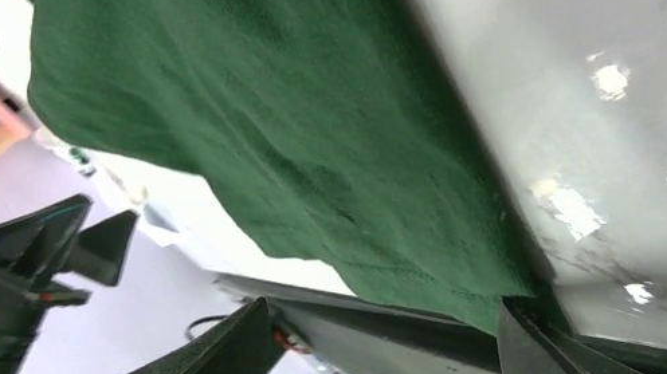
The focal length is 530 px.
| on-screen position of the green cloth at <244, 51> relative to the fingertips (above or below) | Above. |
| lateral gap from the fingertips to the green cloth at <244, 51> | 3.0 cm to the left. |
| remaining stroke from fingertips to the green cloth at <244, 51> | 2.7 cm. |
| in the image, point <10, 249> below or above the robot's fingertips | Above. |
